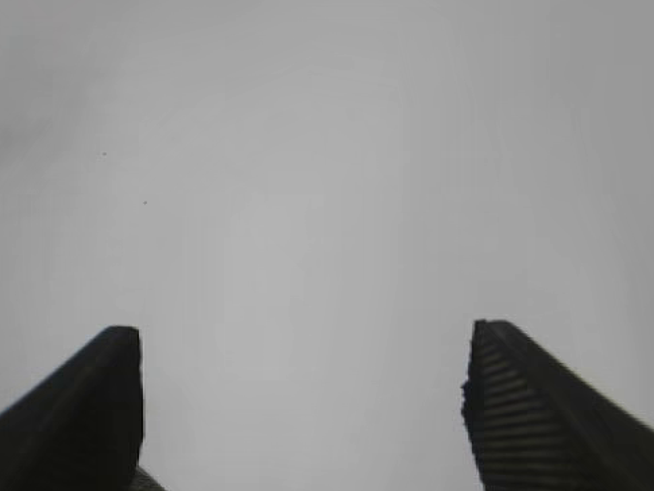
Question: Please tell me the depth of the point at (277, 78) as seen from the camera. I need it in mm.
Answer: The point at (277, 78) sits about 512 mm away.

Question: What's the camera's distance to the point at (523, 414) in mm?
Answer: Looks like 96 mm.

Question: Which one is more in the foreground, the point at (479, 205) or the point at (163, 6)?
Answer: It's the point at (479, 205).

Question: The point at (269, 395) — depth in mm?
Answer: I'd say 367 mm.

